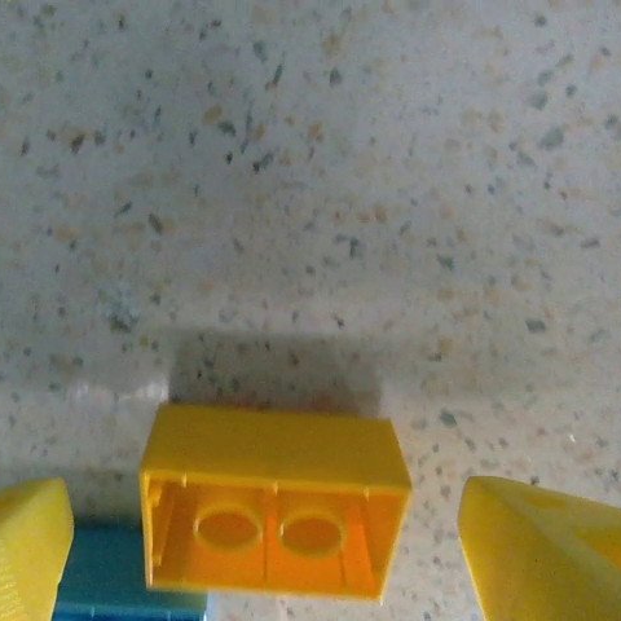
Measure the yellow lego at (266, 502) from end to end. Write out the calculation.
Real size ≈ 4.7 cm
Endpoints: (141, 495), (403, 510)
Size in the image = sqrt((403 - 141)^2 + (510 - 495)^2) = 262 px
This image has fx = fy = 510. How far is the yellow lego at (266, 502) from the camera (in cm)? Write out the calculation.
Distance = focal length * real size / size in the image = 510 * 4.7 / 262 = 9.1 cm
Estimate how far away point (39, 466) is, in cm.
11.9
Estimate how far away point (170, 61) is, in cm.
8.0
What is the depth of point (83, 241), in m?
0.094
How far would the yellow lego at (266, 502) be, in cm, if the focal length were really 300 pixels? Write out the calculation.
Distance = focal length * real size / size in the image = 300 * 4.7 / 262 = 5.4 cm
